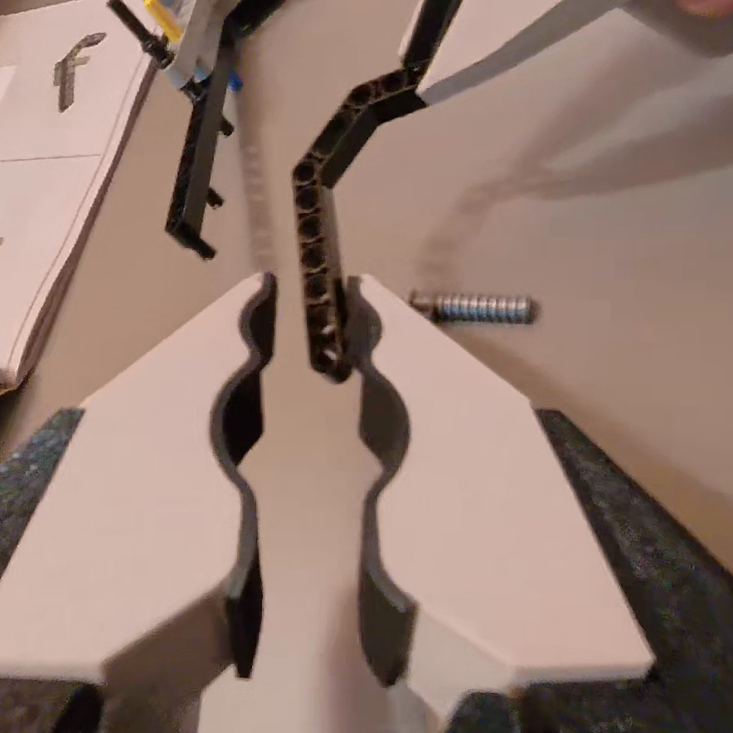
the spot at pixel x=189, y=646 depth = 6.7 cm
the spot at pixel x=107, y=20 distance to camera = 29.9 cm
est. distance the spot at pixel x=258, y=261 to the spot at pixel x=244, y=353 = 11.9 cm
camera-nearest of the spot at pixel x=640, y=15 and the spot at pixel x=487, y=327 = The spot at pixel x=640, y=15
